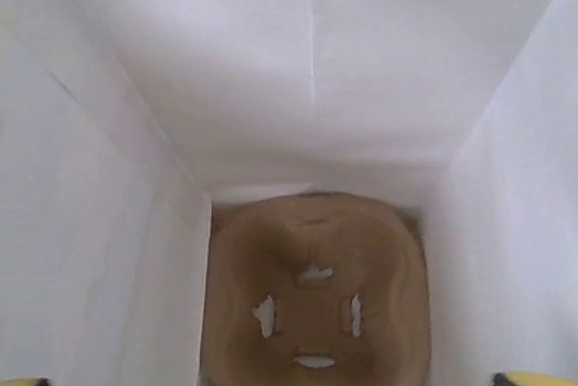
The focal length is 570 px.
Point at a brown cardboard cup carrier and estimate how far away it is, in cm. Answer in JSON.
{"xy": [315, 333], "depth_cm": 28.5}
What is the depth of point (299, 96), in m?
0.182
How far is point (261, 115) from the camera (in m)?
0.194
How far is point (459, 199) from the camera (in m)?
0.210
